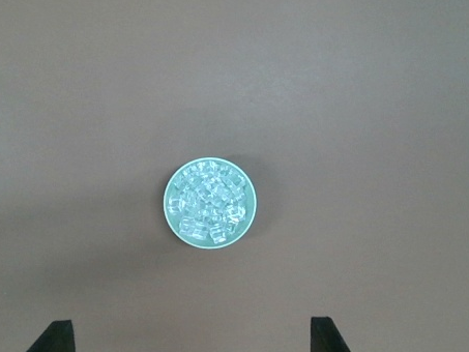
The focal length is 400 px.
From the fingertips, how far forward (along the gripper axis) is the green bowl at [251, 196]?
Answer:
43.2 cm in the pointing direction.
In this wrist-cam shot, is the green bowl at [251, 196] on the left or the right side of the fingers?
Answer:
Right, that's it.
